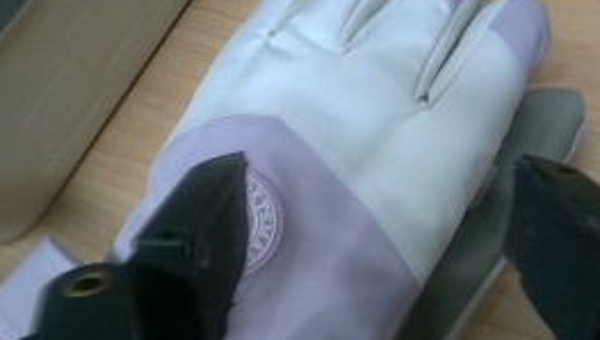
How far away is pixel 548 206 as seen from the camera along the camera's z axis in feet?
0.269

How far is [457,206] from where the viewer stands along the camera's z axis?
127 mm

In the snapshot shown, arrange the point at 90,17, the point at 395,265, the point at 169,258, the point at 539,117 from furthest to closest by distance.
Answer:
the point at 90,17 > the point at 539,117 > the point at 395,265 > the point at 169,258

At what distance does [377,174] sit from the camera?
5.09 inches

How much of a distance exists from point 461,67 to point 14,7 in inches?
7.12

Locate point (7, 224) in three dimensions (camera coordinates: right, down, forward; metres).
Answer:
(-0.138, 0.026, 0.244)

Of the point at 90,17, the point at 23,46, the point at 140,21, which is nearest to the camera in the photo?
the point at 23,46

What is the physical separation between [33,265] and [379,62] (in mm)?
112

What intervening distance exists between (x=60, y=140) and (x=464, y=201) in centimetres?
20.2

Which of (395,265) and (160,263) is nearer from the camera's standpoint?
(160,263)

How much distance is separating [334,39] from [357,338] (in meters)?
0.086

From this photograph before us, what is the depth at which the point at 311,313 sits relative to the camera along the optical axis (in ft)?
0.396

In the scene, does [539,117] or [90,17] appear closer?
[539,117]

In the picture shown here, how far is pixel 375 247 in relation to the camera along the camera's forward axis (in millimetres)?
123

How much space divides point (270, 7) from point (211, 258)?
12.0 cm

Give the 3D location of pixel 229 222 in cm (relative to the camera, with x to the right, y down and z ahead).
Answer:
(-1.2, 0.9, 8.8)

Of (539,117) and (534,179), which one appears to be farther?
(539,117)

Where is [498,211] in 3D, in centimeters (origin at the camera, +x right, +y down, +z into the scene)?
(6.4, 1.3, 15.7)

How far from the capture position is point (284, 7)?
17.1 cm

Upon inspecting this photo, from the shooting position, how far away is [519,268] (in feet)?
0.304

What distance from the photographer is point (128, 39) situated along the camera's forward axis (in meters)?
0.263

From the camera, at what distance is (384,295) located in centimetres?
11.9
